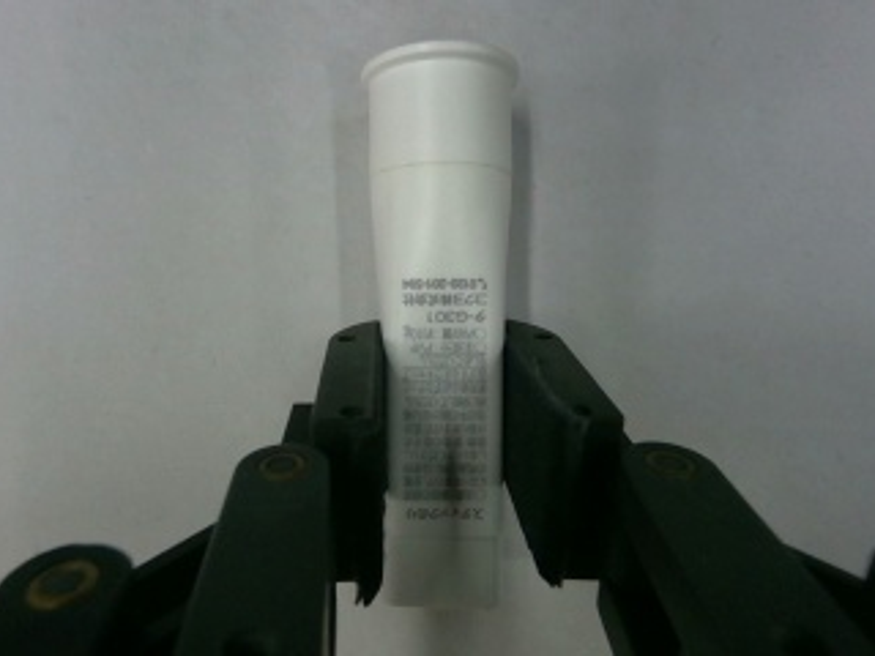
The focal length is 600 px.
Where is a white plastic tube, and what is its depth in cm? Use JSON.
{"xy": [441, 83], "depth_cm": 8.2}
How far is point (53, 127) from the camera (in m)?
0.14
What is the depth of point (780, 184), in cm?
11.2
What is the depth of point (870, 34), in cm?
11.0
